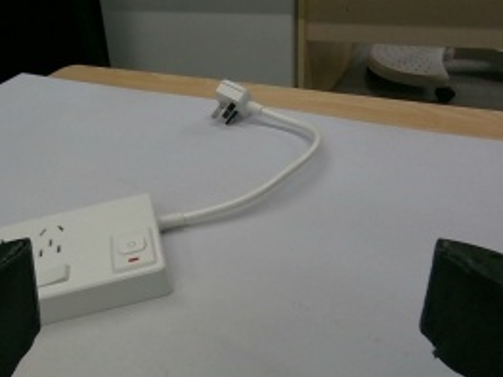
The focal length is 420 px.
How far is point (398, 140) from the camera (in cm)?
36.9
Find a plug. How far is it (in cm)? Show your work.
Location: (234, 106)
Edge pixels: (232, 122), (238, 84)
Span in pixels = √((238 − 232)² + (122 − 84)²) = 38 px
Actual span ≈ 3.8 cm
Depth = focal length × actual span ÷ span in pixels = 420 × 3.8 ÷ 38 = 42.0 cm
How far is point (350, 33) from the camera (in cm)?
134.5
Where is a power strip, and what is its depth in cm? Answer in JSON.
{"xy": [100, 261], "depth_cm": 27.3}
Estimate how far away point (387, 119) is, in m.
0.430
